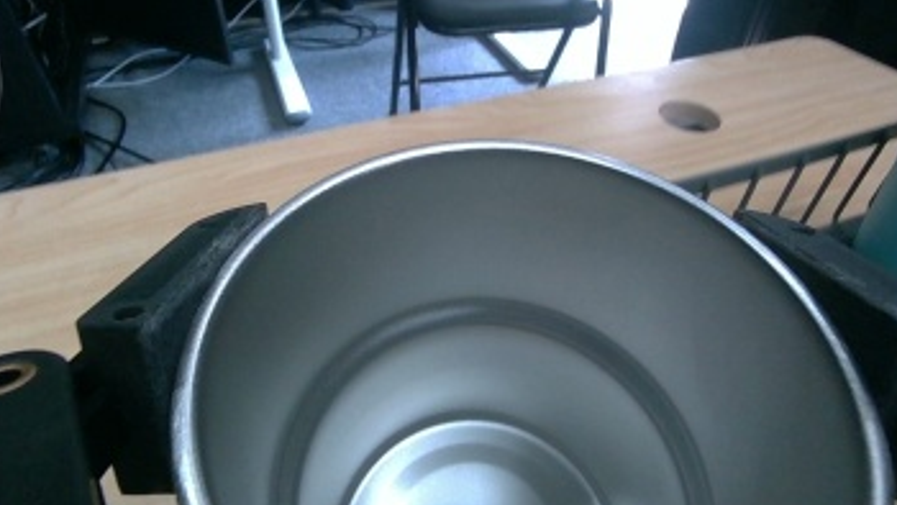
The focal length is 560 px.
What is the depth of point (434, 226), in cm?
8.3
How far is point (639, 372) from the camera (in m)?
0.09
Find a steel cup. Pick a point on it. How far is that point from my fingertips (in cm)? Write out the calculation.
Where the fingertips would meet: pixel (490, 257), depth ≈ 11.4 cm
Steel cup: pixel (529, 349), depth ≈ 9.3 cm
Forward = object depth − fingertip depth = 9.3 − 11.4 = -2.1 cm
Right of the fingertips ≈ 0.5 cm
Down from the fingertips ≈ 1.4 cm
Distance = √(forward² + right² + down²) = √((-2.1)² + 0.5² + 1.4²) = 2.6 cm
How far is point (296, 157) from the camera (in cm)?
40.3
